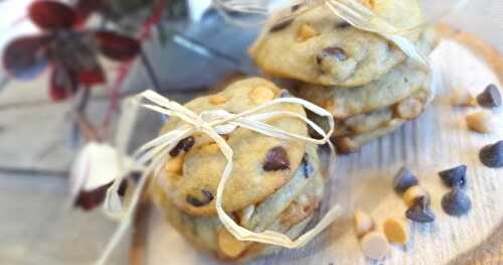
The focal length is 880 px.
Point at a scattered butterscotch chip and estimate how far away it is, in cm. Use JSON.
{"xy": [230, 244], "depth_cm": 33.1}
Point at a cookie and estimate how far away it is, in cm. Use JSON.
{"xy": [280, 221], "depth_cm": 33.5}
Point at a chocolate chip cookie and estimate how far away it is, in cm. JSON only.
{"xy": [246, 149], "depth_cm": 32.9}
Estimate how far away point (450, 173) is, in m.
0.354
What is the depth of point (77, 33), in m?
0.475
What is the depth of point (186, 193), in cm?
32.8
